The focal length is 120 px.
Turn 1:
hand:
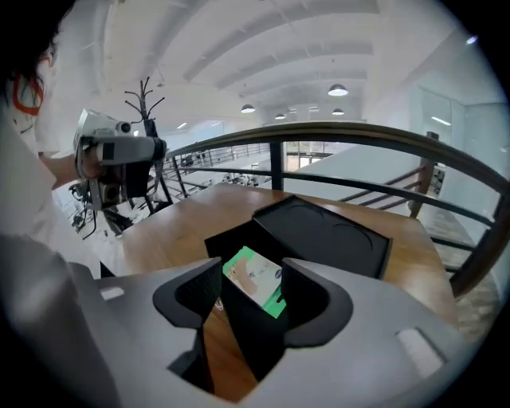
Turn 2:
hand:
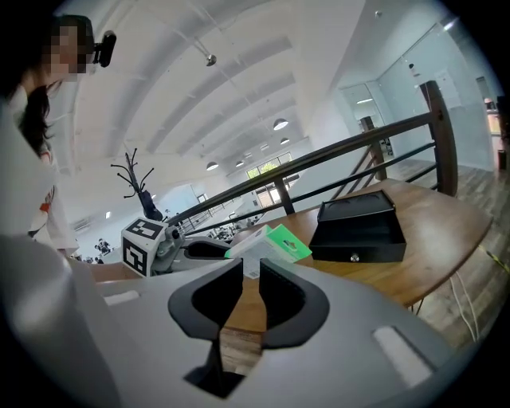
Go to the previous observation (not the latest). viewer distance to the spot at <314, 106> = 3.77 metres.
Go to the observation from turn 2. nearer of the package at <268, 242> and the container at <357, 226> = The package.
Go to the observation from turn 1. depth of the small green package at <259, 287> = 0.16 metres.
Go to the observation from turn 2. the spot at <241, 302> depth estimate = 0.27 metres.
